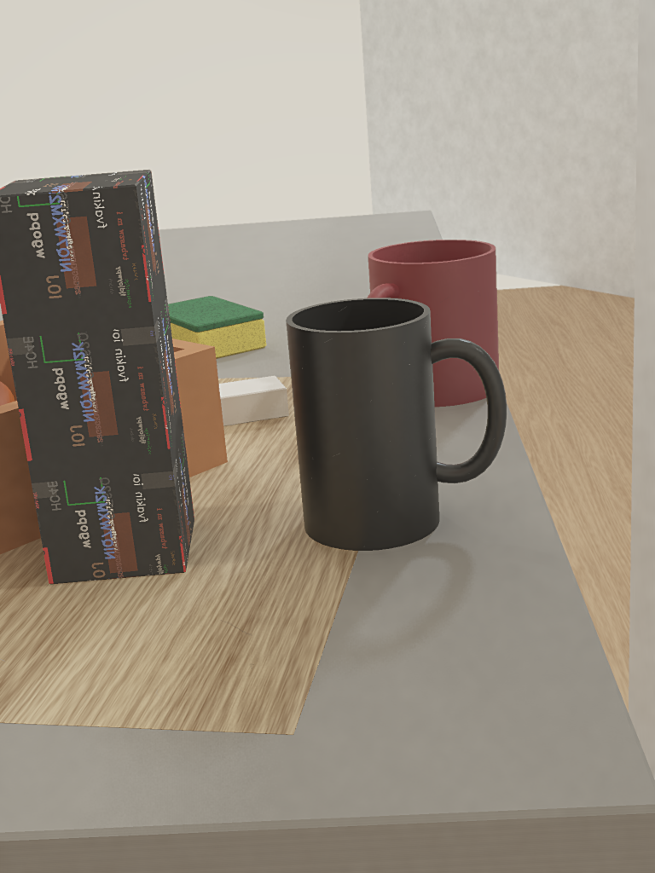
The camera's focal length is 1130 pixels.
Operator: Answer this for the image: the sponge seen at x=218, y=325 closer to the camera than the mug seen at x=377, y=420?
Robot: No.
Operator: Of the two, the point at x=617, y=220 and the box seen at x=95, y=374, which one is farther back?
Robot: The point at x=617, y=220 is further away.
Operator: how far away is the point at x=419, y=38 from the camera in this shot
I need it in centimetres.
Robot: Around 556.3 centimeters.
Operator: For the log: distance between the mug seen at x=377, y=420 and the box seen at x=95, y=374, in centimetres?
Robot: The distance is about 13.6 centimeters.
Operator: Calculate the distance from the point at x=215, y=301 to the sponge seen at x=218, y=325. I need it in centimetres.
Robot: Around 8.1 centimeters.
